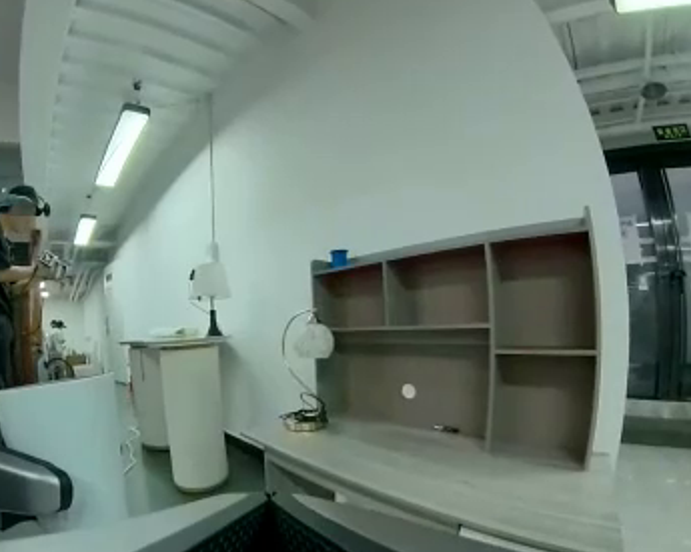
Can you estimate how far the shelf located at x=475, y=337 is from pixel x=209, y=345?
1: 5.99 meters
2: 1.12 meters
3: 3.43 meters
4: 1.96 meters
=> 2
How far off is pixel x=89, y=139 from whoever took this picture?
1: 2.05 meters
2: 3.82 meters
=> 1
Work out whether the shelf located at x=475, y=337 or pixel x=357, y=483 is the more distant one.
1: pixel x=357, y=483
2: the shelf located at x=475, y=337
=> 2
